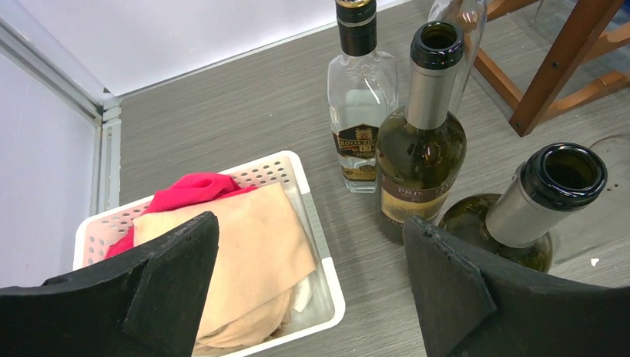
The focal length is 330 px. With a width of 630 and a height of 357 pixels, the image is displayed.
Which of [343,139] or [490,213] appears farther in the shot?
[343,139]

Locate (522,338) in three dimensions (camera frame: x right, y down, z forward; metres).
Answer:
(0.040, 0.031, 0.063)

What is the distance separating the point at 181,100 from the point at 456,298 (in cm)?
61.0

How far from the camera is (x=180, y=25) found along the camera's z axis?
0.570m

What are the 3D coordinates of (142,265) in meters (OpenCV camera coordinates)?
(-0.045, 0.023, 0.087)

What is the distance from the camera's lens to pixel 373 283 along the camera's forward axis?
15.96 inches

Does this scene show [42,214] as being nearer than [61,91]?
Yes

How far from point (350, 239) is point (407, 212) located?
138 mm

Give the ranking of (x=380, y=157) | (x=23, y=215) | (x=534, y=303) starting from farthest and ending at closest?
(x=23, y=215), (x=380, y=157), (x=534, y=303)

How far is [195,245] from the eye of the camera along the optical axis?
12.1cm

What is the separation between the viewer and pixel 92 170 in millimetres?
590

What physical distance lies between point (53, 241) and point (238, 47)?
1.455 feet

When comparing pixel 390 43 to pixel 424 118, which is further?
pixel 390 43

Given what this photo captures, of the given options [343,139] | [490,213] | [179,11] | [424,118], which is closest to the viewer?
[490,213]

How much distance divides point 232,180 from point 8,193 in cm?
29.9

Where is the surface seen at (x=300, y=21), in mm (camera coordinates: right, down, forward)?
(-27, -293, 623)

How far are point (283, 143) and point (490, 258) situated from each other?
17.62 inches

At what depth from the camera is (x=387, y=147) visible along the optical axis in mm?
266

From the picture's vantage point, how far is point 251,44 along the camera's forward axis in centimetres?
63.6

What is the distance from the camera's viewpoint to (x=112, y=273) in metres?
0.081

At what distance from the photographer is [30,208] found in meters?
0.456

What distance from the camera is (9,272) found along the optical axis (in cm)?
40.3

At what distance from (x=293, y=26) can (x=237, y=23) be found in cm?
10.3
